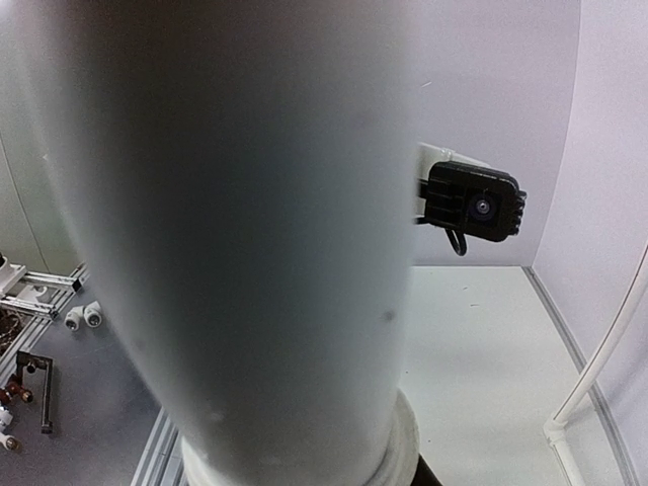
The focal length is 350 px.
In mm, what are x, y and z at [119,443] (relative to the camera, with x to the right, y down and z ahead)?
(-330, 337, 458)

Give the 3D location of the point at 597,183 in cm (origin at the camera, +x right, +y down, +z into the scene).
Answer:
(61.1, -13.1, 57.8)

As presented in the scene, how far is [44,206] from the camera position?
139.9 centimetres

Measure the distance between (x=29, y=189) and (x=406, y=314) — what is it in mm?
1813

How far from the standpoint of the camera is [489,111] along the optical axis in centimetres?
68.7

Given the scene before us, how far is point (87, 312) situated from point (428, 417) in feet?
2.440

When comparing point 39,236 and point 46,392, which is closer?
point 46,392

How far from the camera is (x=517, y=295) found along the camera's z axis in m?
0.770

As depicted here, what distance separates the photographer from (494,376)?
22.63 inches

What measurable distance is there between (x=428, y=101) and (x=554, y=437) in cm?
70.9

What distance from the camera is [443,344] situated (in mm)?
651

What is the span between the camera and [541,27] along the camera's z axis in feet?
1.843

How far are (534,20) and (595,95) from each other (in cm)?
21.4

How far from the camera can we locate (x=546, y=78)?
62.4 centimetres

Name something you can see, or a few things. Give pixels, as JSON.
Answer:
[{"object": "blurred pipe", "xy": [253, 232]}]

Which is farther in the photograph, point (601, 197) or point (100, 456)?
point (601, 197)

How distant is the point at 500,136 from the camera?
0.714 metres

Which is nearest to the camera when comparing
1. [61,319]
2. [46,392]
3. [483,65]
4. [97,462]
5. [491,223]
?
[491,223]
